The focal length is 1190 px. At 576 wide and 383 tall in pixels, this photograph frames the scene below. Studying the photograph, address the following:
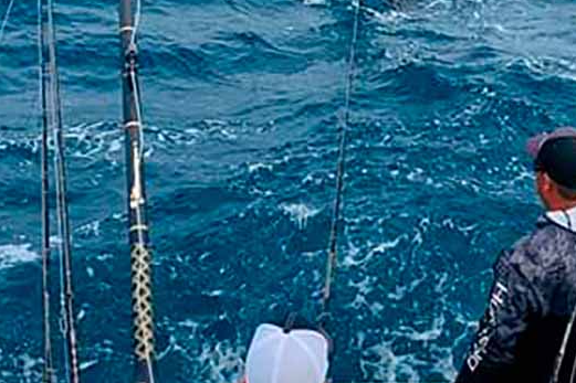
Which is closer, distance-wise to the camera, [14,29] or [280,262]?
[280,262]

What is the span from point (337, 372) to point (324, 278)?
92cm

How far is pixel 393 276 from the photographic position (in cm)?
825

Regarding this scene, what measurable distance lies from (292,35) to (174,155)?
118 inches

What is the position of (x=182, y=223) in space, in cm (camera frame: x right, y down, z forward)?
(-77, 23, 884)

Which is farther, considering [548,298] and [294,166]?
[294,166]

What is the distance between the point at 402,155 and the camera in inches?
388

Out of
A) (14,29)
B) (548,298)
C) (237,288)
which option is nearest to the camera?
(548,298)

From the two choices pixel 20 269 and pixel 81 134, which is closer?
pixel 20 269

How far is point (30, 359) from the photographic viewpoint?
7559 millimetres

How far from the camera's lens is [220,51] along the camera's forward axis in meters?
11.9

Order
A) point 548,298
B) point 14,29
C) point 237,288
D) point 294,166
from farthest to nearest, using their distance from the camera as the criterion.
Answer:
point 14,29 > point 294,166 > point 237,288 > point 548,298

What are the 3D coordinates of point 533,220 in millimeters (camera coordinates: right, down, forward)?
(1830, 215, 8799)

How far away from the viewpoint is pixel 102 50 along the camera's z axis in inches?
474

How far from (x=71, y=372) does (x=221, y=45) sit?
8339 millimetres

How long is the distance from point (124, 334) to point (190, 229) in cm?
126

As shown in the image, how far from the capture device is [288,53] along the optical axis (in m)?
11.9

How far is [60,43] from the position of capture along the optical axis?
1207cm

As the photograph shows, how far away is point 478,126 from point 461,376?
643 cm

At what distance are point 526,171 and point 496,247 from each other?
4.17ft

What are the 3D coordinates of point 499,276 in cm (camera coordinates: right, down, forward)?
(69, 28, 387)

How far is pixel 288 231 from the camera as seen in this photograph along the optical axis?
8721 mm

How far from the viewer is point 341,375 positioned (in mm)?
7445
